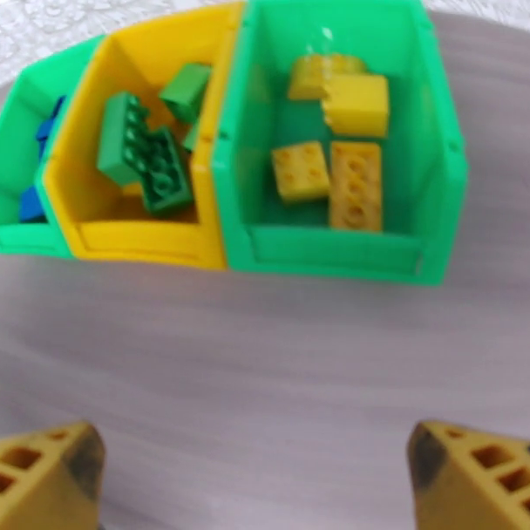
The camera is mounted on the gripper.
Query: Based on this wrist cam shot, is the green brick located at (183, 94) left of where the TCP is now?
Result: Yes
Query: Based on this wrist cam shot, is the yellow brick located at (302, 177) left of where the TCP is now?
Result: No
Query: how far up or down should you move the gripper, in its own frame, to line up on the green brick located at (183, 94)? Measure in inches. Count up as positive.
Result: 3.4
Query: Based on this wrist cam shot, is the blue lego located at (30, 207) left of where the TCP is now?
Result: Yes
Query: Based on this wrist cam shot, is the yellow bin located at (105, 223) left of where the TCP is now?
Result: Yes
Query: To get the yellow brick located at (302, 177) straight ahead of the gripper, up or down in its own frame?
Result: up
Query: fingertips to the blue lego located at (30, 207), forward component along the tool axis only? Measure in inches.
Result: 7.9
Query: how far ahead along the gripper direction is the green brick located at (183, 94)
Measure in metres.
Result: 0.216
